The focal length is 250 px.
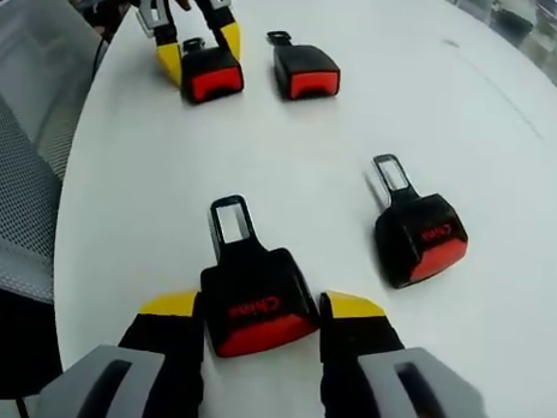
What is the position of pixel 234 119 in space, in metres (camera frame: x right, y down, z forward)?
(-0.036, -0.074, 0.200)

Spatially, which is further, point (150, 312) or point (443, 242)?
point (443, 242)

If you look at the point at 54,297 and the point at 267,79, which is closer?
the point at 54,297

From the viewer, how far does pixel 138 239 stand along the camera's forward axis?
146mm

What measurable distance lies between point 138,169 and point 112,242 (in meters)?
0.061

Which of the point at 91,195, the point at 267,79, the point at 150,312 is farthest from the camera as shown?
the point at 267,79

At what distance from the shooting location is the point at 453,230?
0.393 feet

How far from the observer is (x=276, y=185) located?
0.169 meters

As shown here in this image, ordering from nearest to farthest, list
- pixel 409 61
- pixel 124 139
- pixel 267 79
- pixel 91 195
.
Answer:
pixel 91 195 → pixel 124 139 → pixel 267 79 → pixel 409 61

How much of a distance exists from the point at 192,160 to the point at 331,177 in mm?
102

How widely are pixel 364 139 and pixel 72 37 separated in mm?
446

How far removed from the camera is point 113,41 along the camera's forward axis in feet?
1.063

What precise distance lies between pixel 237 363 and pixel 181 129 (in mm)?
179

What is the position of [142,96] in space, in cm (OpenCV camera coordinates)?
(-14.3, -11.8, 22.2)

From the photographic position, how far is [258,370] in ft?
0.370

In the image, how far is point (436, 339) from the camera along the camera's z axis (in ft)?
0.386

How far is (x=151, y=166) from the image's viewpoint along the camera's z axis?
6.91 inches

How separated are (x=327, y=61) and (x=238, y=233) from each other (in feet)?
0.556

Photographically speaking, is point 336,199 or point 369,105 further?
point 369,105

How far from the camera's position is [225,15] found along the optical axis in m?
0.196

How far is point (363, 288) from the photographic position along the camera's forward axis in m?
0.135

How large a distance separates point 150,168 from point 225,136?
6.4 centimetres

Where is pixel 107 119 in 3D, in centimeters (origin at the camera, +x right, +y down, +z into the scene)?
(-17.5, -8.9, 20.6)
